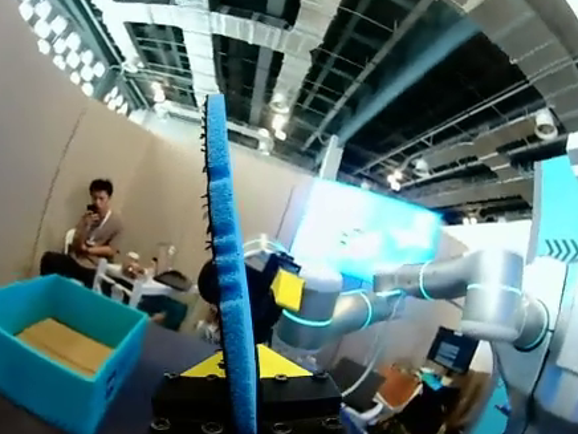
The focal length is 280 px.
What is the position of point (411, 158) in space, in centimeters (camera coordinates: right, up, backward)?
(286.7, 137.6, -600.4)

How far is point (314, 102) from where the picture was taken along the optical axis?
5.91 m

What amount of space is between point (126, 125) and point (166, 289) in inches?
63.09

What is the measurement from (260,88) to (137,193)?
13.129 ft

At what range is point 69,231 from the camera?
184.5 centimetres

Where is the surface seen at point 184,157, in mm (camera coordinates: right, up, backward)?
(-949, 568, -2439)

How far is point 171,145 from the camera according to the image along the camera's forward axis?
245.1 cm

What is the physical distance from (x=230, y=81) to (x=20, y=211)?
5043mm

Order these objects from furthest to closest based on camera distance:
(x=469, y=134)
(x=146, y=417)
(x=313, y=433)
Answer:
(x=469, y=134)
(x=146, y=417)
(x=313, y=433)

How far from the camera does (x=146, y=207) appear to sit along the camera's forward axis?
2.32 metres

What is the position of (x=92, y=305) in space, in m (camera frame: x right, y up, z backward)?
(-0.510, -0.227, -0.574)

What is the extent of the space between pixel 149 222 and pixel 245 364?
254.0 centimetres

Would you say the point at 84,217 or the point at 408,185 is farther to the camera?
the point at 408,185

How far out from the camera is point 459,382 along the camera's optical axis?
189.2 centimetres

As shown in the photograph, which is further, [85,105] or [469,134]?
[469,134]

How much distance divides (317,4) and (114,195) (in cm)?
322.2

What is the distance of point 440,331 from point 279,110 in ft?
16.66

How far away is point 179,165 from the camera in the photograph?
2420 millimetres

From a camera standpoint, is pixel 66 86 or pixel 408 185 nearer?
pixel 66 86

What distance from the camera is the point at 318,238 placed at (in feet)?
6.81

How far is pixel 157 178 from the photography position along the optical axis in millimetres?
2381

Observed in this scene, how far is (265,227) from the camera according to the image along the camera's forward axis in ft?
7.74

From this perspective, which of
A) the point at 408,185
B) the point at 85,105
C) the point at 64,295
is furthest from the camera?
the point at 408,185
